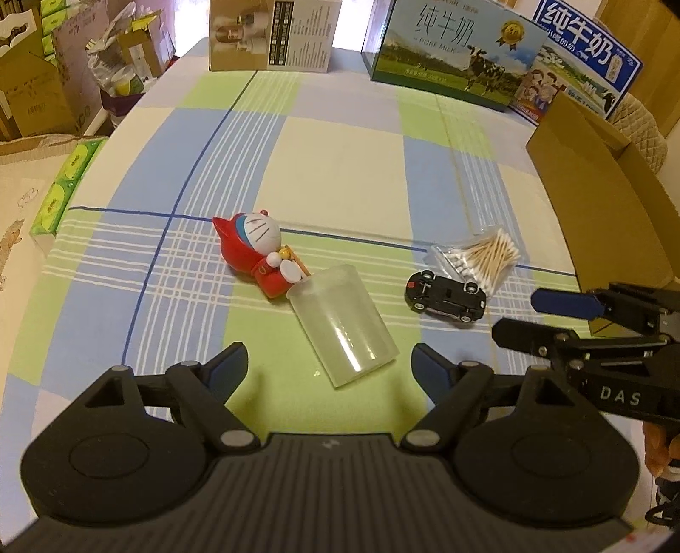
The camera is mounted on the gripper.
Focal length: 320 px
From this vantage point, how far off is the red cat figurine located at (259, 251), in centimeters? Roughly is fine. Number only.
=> 21
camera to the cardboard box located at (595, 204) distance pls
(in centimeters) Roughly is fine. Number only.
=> 28
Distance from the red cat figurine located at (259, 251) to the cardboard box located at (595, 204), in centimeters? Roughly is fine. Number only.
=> 38
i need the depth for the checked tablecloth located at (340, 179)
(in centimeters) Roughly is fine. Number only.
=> 31
